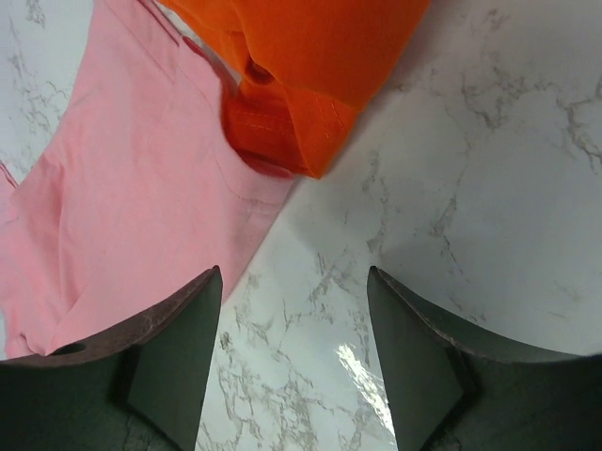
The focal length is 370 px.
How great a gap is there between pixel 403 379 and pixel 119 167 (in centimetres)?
25.2

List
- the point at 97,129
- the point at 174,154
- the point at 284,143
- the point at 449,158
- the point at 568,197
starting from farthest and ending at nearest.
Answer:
the point at 97,129
the point at 174,154
the point at 284,143
the point at 449,158
the point at 568,197

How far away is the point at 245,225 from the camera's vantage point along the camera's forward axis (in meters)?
0.186

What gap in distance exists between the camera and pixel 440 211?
132 mm

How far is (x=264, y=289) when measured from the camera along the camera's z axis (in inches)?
7.68

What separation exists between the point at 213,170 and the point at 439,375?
0.526 feet

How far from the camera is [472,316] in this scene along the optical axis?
5.12 inches

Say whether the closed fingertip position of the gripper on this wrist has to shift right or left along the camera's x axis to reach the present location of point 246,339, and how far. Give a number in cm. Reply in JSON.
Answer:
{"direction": "left", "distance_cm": 2.8}

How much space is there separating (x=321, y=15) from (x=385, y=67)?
0.085 feet

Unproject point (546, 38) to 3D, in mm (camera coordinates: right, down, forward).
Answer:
(73, -55, 107)

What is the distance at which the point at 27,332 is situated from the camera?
19.80 inches

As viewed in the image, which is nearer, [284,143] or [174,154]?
[284,143]

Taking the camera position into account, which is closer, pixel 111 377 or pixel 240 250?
pixel 111 377

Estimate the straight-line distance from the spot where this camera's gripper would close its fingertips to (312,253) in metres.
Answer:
0.026

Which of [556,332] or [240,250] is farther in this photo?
[240,250]

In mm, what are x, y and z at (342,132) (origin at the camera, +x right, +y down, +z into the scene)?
(16, -35, 136)

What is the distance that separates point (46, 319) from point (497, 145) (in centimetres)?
51.0

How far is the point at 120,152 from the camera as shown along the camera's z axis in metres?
0.270

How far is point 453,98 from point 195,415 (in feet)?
0.435

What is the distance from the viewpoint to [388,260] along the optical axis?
148mm

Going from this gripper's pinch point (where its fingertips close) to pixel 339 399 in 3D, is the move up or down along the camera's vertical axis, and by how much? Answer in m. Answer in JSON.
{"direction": "down", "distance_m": 0.061}

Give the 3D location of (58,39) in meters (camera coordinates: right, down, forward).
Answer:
(-0.211, -0.164, 0.320)

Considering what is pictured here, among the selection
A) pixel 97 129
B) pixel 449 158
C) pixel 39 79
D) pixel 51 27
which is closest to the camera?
pixel 449 158

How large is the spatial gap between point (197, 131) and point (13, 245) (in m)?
0.398

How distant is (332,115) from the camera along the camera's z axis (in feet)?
0.440

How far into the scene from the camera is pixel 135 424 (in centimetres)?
7.2

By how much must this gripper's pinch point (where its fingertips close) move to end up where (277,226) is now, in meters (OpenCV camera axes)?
(-0.009, -0.020, 0.035)
